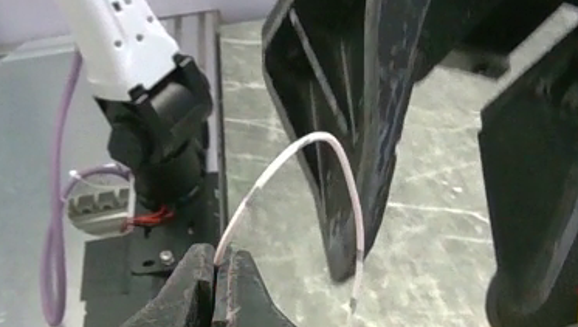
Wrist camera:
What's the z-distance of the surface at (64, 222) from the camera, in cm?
Somewhere near 63.3 cm.
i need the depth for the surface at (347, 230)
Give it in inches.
7.1 in, roughly.
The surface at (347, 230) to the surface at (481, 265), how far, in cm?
Approximately 41.4 cm.
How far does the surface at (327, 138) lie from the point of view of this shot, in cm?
19.0 cm from the camera.
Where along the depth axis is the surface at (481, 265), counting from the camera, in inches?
The camera is 22.2 in from the surface at (481, 265).
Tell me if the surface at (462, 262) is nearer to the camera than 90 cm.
Yep
